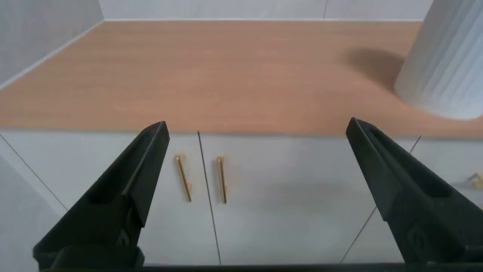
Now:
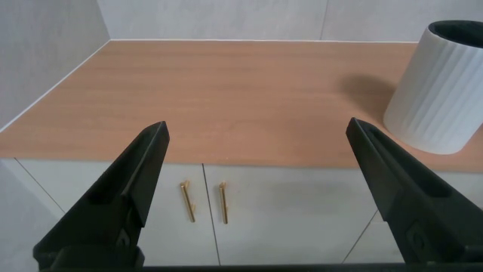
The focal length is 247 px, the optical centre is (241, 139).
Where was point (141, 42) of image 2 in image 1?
[137, 22]
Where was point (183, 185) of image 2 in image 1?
[178, 157]
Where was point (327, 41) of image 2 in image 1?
[330, 20]
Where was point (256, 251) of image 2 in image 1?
[257, 238]
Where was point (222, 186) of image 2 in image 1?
[220, 159]
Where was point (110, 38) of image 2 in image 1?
[104, 18]
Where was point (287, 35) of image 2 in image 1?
[289, 13]
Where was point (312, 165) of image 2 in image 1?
[318, 132]
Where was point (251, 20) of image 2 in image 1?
out of view
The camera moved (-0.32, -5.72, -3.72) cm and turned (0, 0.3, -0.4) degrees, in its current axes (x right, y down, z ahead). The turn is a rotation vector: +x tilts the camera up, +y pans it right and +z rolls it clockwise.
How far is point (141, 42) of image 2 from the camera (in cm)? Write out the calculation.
Match in image 1: (137, 22)
Lens distortion: small
Corrected for the turn = (137, 22) rotated by (0, -0.3, 0.4) degrees = (136, 21)
Shift in y = 21 − 42 = -21 px
Pixels from centre = 21 − 139 = -118 px
Depth = (focal length × move down − pixels from centre × move ahead) ÷ shift = (247 × (-5.72) − (-118) × (-3.72)) ÷ (-21) = (-1412.84 − 438.96) ÷ (-21) = -1851.8 ÷ (-21) = 88.2 cm
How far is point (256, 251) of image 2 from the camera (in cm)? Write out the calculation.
Match in image 1: (257, 238)
Lens distortion: small
Corrected for the turn = (257, 238) rotated by (0, -0.3, 0.4) degrees = (255, 238)
Shift in y = 238 − 251 = -13 px
Pixels from centre = 238 − 139 = 99 px
Depth = (focal length × move down − pixels from centre × move ahead) ÷ shift = (247 × (-5.72) − 99 × (-3.72)) ÷ (-13) = (-1412.84 − (-368.28)) ÷ (-13) = -1044.56 ÷ (-13) = 80.4 cm
